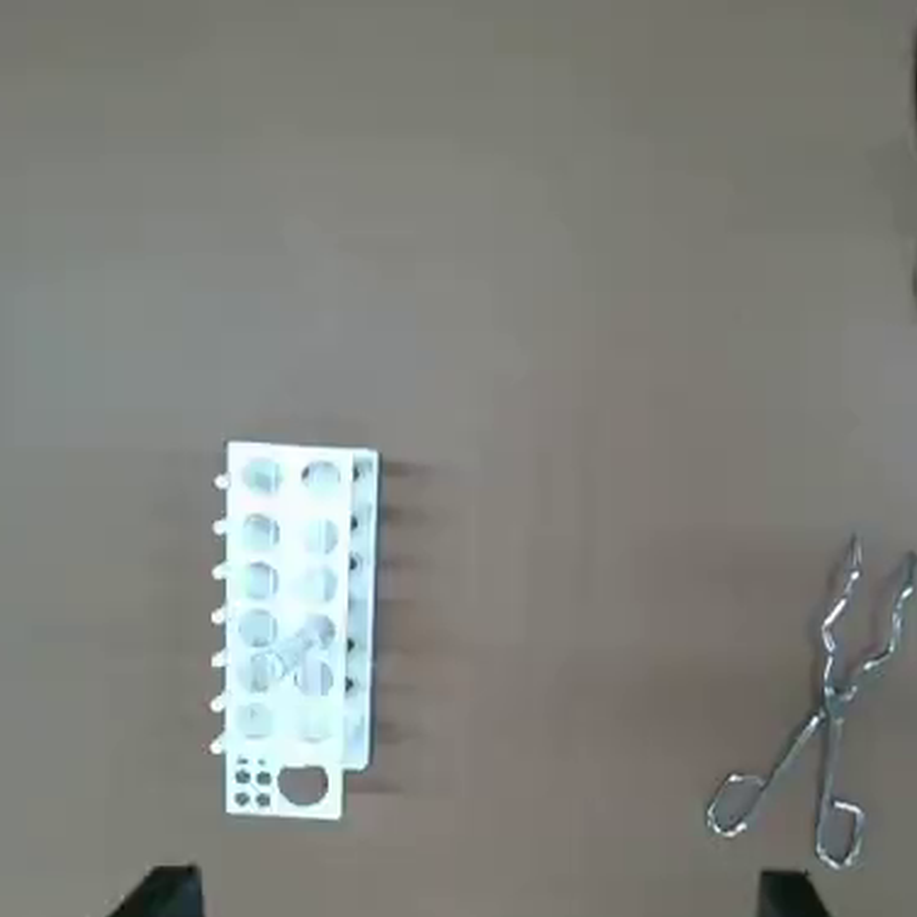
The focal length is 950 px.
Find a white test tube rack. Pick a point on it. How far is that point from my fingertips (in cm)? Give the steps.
Where the fingertips would meet: at (487, 884), depth ≈ 15.6 cm
White test tube rack: at (297, 628), depth ≈ 54.9 cm
Ahead = object depth - fingertip depth = 54.9 - 15.6 = 39.3 cm
Right of the fingertips ≈ -13.1 cm
Down from the fingertips ≈ -2.1 cm
Distance = √(ahead² + right² + down²) = √(39.3² + (-13.1)² + (-2.1)²) = 41.5 cm
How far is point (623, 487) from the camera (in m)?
0.636
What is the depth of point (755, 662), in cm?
65.2
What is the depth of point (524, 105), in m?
0.602
